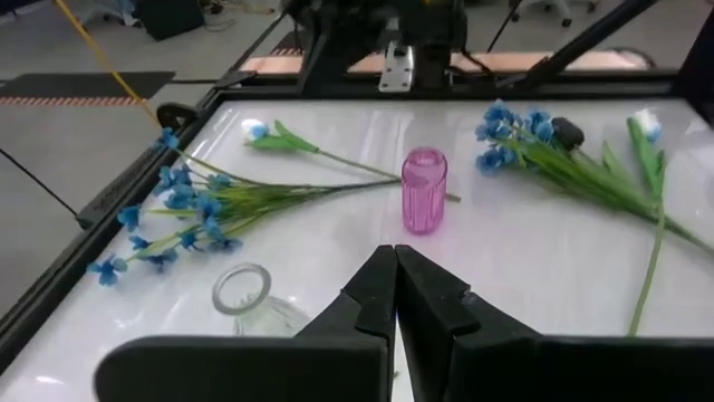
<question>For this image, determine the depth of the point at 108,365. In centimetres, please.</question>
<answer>3.5</answer>
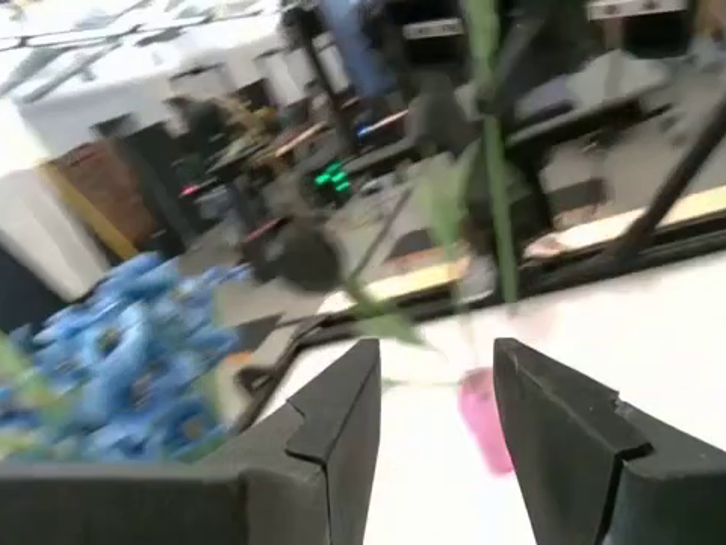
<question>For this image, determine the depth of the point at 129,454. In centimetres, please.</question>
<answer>20.0</answer>
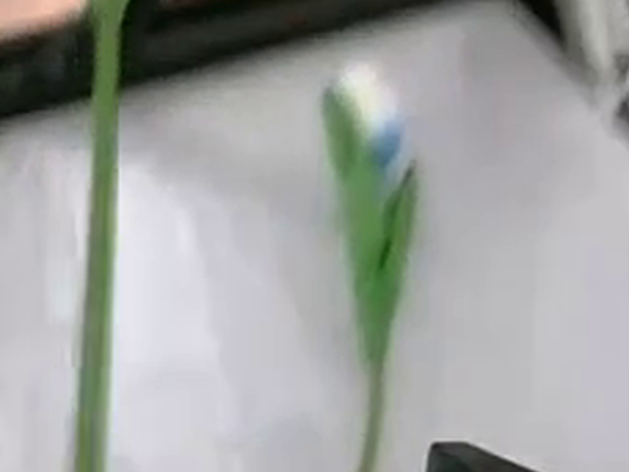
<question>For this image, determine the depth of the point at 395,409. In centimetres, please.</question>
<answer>31.0</answer>
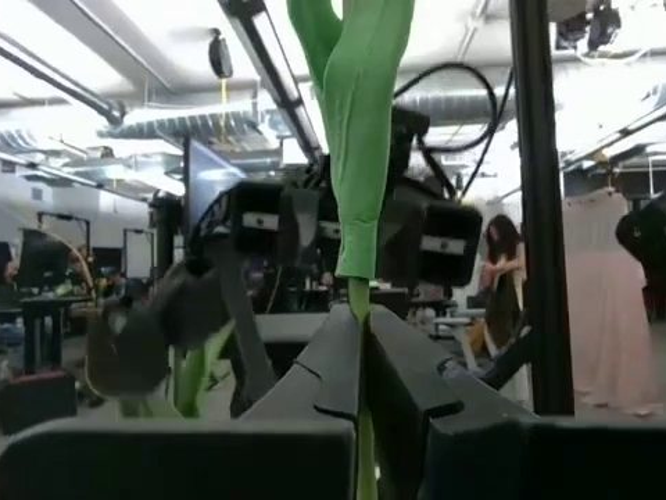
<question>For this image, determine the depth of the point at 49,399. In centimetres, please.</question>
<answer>335.5</answer>
